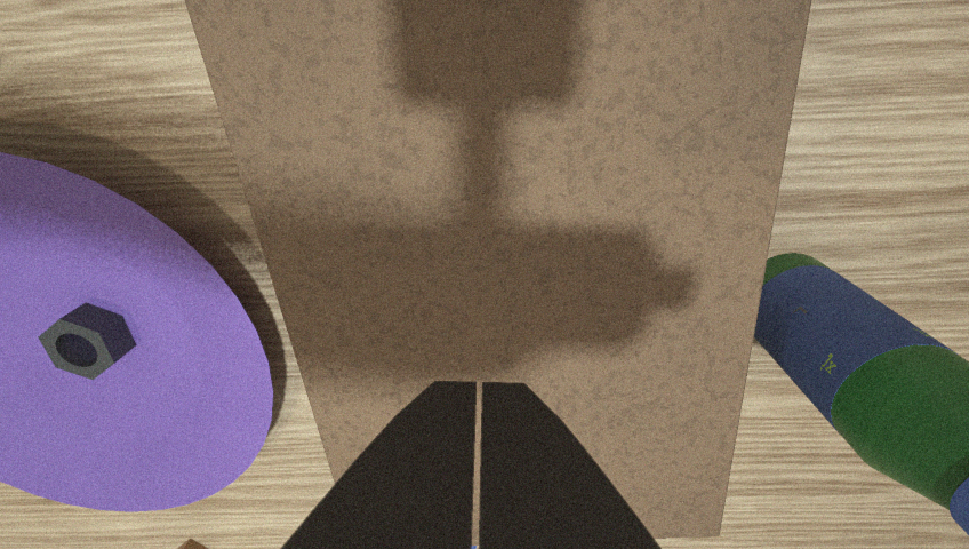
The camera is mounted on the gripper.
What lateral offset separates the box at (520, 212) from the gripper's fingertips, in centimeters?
Right: 1.1 cm.
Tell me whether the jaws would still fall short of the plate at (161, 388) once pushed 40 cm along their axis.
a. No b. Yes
a. No
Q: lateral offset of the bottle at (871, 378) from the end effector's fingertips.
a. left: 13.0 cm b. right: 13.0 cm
b. right: 13.0 cm
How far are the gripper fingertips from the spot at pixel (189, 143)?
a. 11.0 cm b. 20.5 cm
b. 20.5 cm
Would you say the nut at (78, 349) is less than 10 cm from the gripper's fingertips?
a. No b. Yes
a. No
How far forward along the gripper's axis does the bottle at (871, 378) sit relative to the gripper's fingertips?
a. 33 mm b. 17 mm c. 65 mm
c. 65 mm
